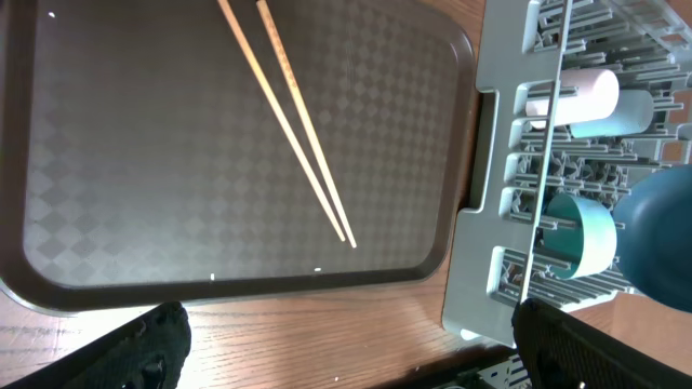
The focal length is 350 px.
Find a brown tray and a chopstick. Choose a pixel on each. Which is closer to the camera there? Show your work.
Brown tray: at (157, 196), depth ≈ 26.5 cm
Chopstick: at (314, 141), depth ≈ 33.0 cm
Compare the depths: 26.5 < 33.0
Closer to the camera: brown tray
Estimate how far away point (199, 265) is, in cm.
28.8
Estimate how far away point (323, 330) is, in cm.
36.6
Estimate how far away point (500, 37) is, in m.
0.413
